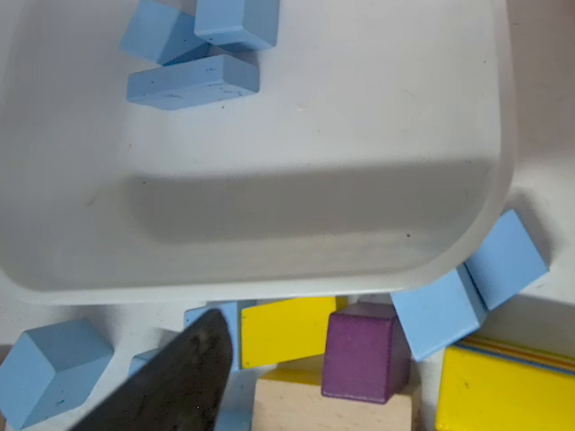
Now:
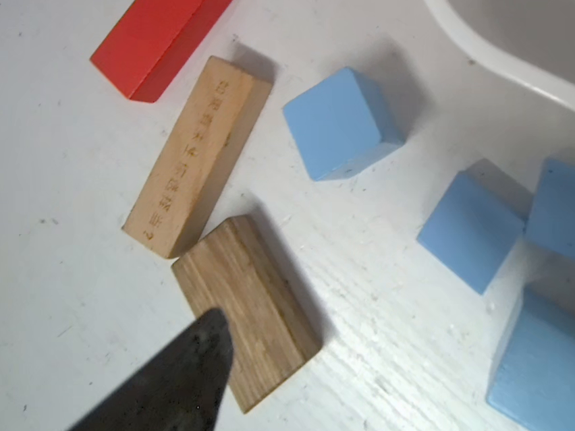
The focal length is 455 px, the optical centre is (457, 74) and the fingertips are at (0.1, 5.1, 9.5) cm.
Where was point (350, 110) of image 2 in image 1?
[29, 364]
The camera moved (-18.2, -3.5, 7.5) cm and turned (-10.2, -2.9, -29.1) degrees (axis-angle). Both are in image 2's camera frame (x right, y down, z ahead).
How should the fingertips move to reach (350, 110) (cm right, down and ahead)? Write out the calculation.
Same point in image 1: (29, 364)
Lens distortion: small
With the camera's turn undone = (29, 364) rotated by (10.2, 2.9, 29.1) degrees = (30, 46)
Shift in x = 30 - 350 = -320 px
Pixels from centre = 30 - 457 = -427 px
Depth = (focal length * move right - pixels from centre * move ahead) / shift = (455 * (-18.2) - (-427) * 7.5) / (-320) = (-8281 - (-3202.5)) / (-320) = -5078.5 / (-320) = 15.9 cm
Right of the camera = (x - centre x) * depth / focal length = (350 - 457) * 15.9 / 455 = -3.7 cm
Down from the camera = (y - centre y) * depth / focal length = (110 - 74) * 15.9 / 455 = 1.3 cm
From the fingertips = (right, down, depth) - fingertips = (-3.7, 1.3, 15.9) - (0.1, 5.1, 9.5) = (-3.8, -3.8, 6.4) cm
Would the fingertips close on that exact spot? no
